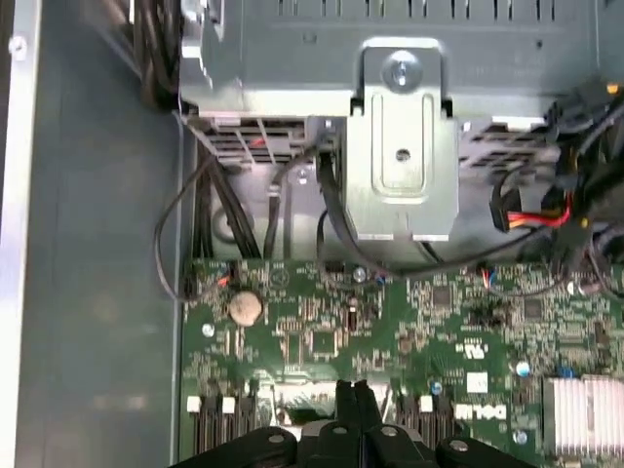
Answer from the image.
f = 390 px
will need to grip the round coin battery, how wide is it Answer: ~0.8 inches
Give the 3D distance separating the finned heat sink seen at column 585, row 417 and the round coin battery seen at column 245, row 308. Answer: ~8.7 inches
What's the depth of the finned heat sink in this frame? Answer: ~9.3 inches
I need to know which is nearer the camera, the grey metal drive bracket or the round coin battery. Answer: The grey metal drive bracket
